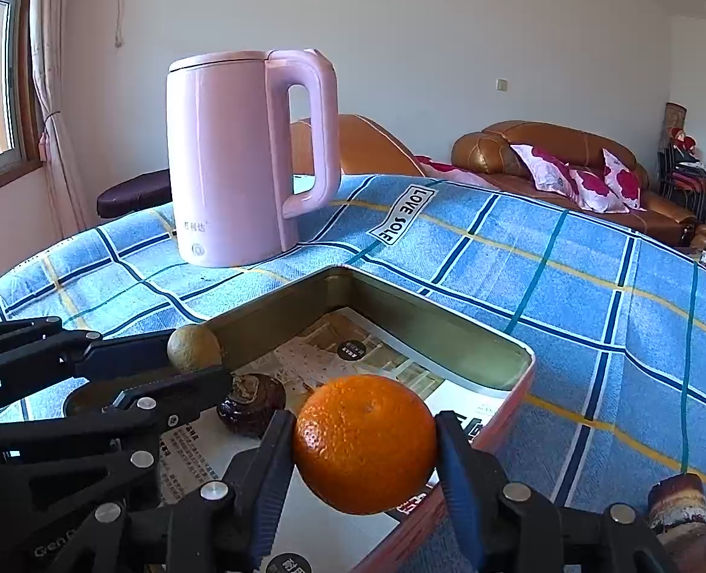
Depth reading at the dark round fruit located at <252, 401>?
a) 32.2 cm b) 17.3 cm c) 9.3 cm d) 60.0 cm
b
Point <170, 375> is how far from the camera?
a) 16.4 cm b) 29.6 cm
a
What's the spatial distance between the dark round fruit located at <252, 401> and point <276, 400>? [cm]
1.3 cm
